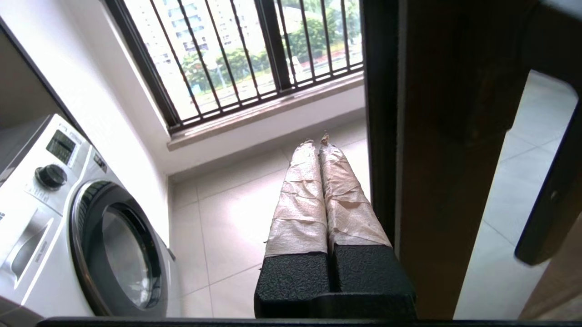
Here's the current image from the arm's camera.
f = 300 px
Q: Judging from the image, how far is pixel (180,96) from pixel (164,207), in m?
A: 0.69 m
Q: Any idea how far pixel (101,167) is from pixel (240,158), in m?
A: 1.11 m
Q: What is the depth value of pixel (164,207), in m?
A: 1.65 m
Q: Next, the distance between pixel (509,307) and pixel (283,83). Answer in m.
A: 1.64 m
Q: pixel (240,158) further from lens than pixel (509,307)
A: Yes
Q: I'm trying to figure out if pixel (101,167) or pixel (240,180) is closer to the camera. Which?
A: Pixel (101,167)
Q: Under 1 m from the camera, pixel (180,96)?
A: No
